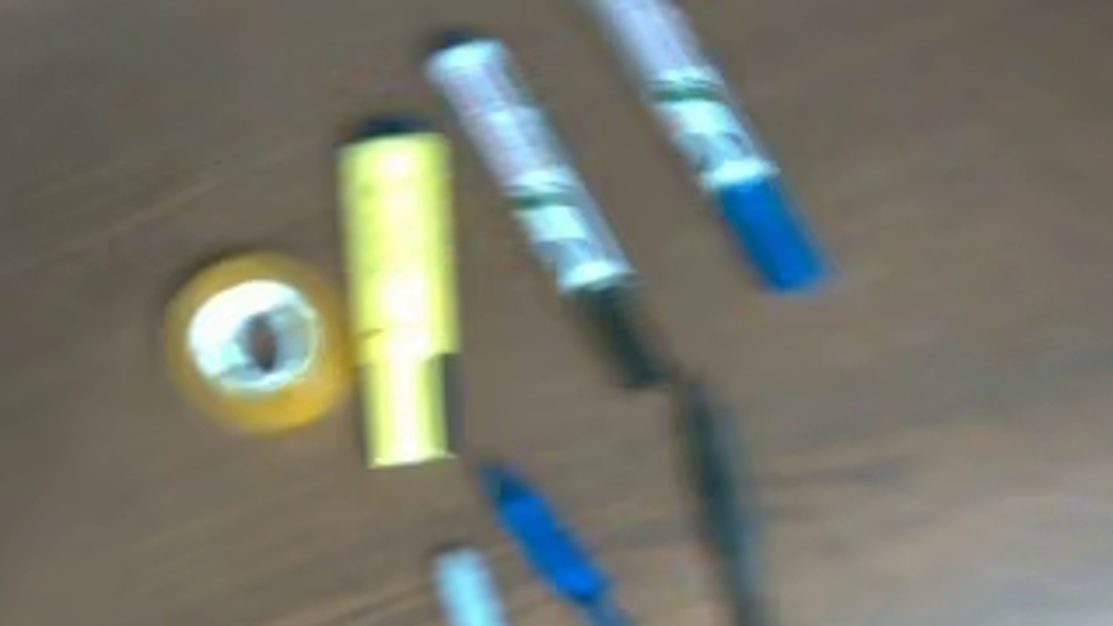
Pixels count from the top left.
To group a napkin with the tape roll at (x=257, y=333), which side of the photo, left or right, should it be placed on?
Left

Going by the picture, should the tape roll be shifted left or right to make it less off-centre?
Right

